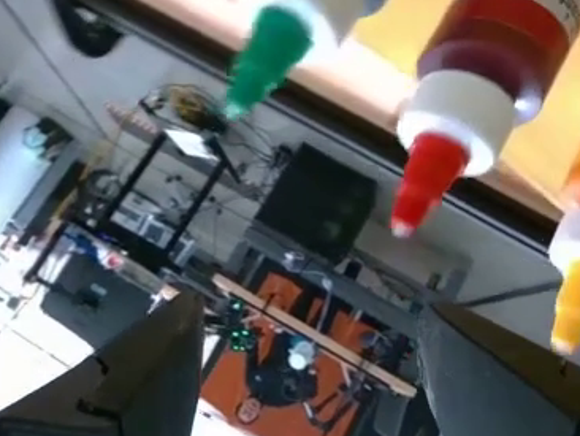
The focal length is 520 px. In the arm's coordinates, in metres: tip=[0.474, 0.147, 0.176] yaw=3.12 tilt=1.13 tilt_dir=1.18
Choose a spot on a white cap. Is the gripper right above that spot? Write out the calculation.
White cap: at (460, 108)
Going straight down, the gripper lands at: (506, 55)
Gap right in the picture ~ -0.002 m
Gap up in the picture ~ -0.005 m
Picture right, in the arm's axes = (cos(yaw), sin(yaw)) = (cos(3.12), sin(3.12)) = (-1.000, 0.022)
Picture up, in the arm's axes = (-sin(yaw), cos(yaw)) = (-0.022, -1.000)
Move = gap right * picture right + gap up * picture up = -0.002 * (-1.000, 0.022) + (-0.005) * (-0.022, -1.000) = (0.002, 0.005) m
Goal = tip + move = (0.474, 0.147) + (0.002, 0.005) = (0.476, 0.152) m
Distance to move = sqrt(0.002**2 + 0.005**2) = 0.005 m
Lined up (within 0.02 m)? 0.005 < 0.02, so yes
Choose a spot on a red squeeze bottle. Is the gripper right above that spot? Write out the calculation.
Red squeeze bottle: at (488, 65)
Going straight down, the gripper lands at: (506, 55)
Gap right in the picture ~ -0.002 m
Gap up in the picture ~ -0.004 m
Picture right, in the arm's axes = (cos(yaw), sin(yaw)) = (cos(3.12), sin(3.12)) = (-1.000, 0.022)
Picture up, in the arm's axes = (-sin(yaw), cos(yaw)) = (-0.022, -1.000)
Move = gap right * picture right + gap up * picture up = -0.002 * (-1.000, 0.022) + (-0.004) * (-0.022, -1.000) = (0.002, 0.004) m
Goal = tip + move = (0.474, 0.147) + (0.002, 0.004) = (0.476, 0.151) m
Distance to move = sqrt(0.002**2 + 0.004**2) = 0.004 m
Lined up (within 0.02 m)? 0.004 < 0.02, so yes
